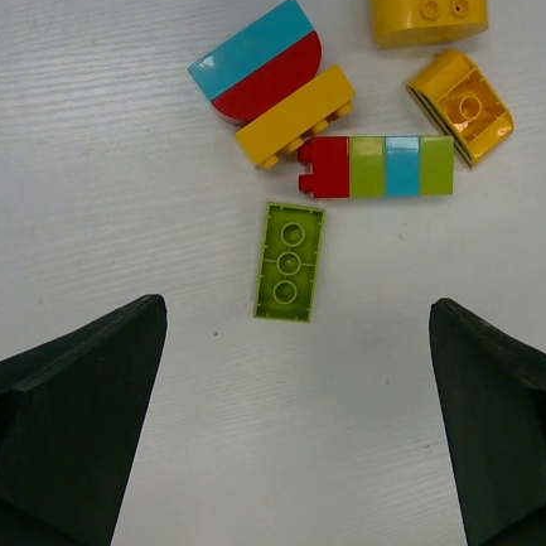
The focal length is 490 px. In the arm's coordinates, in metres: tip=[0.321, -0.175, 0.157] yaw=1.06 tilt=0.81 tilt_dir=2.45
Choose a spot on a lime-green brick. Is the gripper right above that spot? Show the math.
Lime-green brick: pixel (368, 173)
Where the gripper would land: (261, 262)
Error right in the image ≈ 0.055 m
Error up in the image ≈ 0.048 m
Image right, in the arm's axes = (cos(yaw), sin(yaw)) = (cos(1.06), sin(1.06)) = (0.489, 0.872)
Image up, in the arm's axes = (-sin(yaw), cos(yaw)) = (-0.872, 0.489)
Move = error right × image right + error up × image up = 0.055 × (0.489, 0.872) + 0.048 × (-0.872, 0.489) = (-0.015, 0.071) m
Target = tip + move = (0.321, -0.175) + (-0.015, 0.071) = (0.306, -0.104) m
Distance to move = √((-0.015)² + 0.071²) = 0.073 m
Lined up (within 0.02 m)? 0.073 ≥ 0.02, so no
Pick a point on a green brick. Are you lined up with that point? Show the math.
Green brick: pixel (289, 256)
Where the gripper would land: (261, 262)
Error right in the image ≈ 0.016 m
Error up in the image ≈ 0.002 m
Image right, in the arm's axes = (cos(yaw), sin(yaw)) = (cos(1.06), sin(1.06)) = (0.489, 0.872)
Image up, in the arm's axes = (-sin(yaw), cos(yaw)) = (-0.872, 0.489)
Move = error right × image right + error up × image up = 0.016 × (0.489, 0.872) + 0.002 × (-0.872, 0.489) = (0.006, 0.015) m
Target = tip + move = (0.321, -0.175) + (0.006, 0.015) = (0.327, -0.160) m
Distance to move = √(0.006² + 0.015²) = 0.016 m
Lined up (within 0.02 m)? 0.016 < 0.02, so yes
